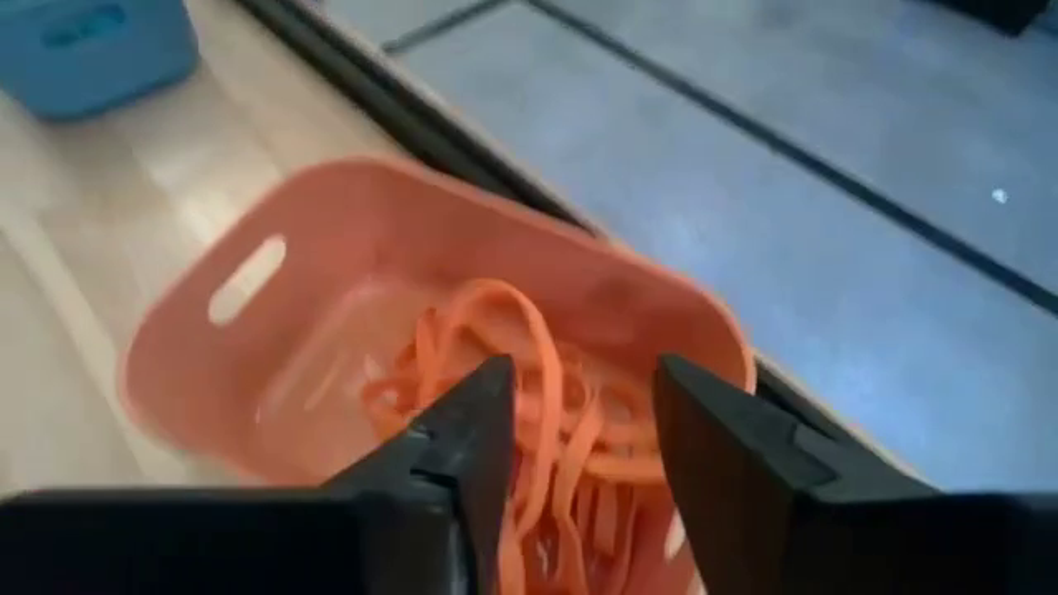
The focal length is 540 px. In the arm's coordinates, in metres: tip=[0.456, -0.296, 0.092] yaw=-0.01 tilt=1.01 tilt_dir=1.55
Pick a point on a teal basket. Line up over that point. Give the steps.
Teal basket: pixel (93, 52)
Where the gripper would land: (562, 474)
Error right in the image ≈ -0.217 m
Error up in the image ≈ 0.192 m
Image right, in the arm's axes = (cos(yaw), sin(yaw)) = (cos(-0.01), sin(-0.01)) = (1.000, -0.010)
Image up, in the arm's axes = (-sin(yaw), cos(yaw)) = (0.010, 1.000)
Move = error right · image right + error up · image up = -0.217 · (1.000, -0.010) + 0.192 · (0.010, 1.000) = (-0.215, 0.194) m
Goal = tip + move = (0.456, -0.296) + (-0.215, 0.194) = (0.241, -0.102) m
Distance to move = √((-0.215)² + 0.194²) = 0.290 m
Already lined up (within 0.02 m)? 0.290 ≥ 0.02, so no
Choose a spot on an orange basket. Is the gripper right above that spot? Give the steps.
Orange basket: pixel (243, 377)
Where the gripper would land: (562, 474)
Error right in the image ≈ -0.105 m
Error up in the image ≈ 0.036 m
Image right, in the arm's axes = (cos(yaw), sin(yaw)) = (cos(-0.01), sin(-0.01)) = (1.000, -0.010)
Image up, in the arm's axes = (-sin(yaw), cos(yaw)) = (0.010, 1.000)
Move = error right · image right + error up · image up = -0.105 · (1.000, -0.010) + 0.036 · (0.010, 1.000) = (-0.105, 0.037) m
Goal = tip + move = (0.456, -0.296) + (-0.105, 0.037) = (0.351, -0.259) m
Distance to move = √((-0.105)² + 0.037²) = 0.111 m
Lined up (within 0.02 m)? 0.111 ≥ 0.02, so no
